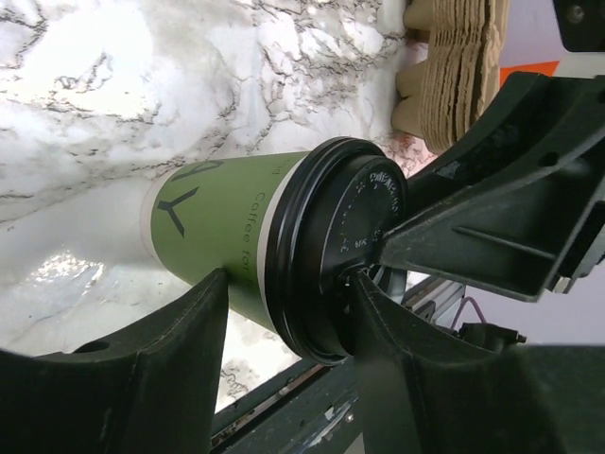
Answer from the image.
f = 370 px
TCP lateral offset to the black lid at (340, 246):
19 mm right
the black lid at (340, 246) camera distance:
131 mm
